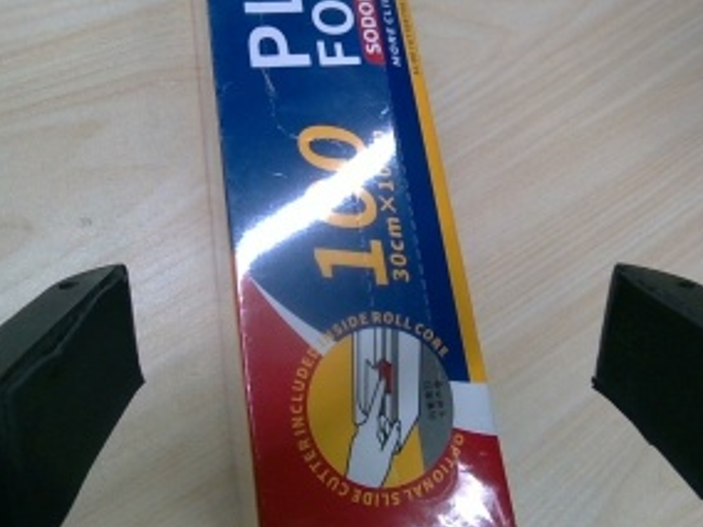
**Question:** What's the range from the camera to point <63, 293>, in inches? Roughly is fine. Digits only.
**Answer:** 3

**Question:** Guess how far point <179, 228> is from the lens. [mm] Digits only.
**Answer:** 155

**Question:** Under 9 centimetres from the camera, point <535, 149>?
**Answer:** nope

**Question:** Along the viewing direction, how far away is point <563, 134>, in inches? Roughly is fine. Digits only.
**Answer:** 8

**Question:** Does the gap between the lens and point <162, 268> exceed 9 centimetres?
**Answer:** yep

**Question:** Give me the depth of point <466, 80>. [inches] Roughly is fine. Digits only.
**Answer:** 8

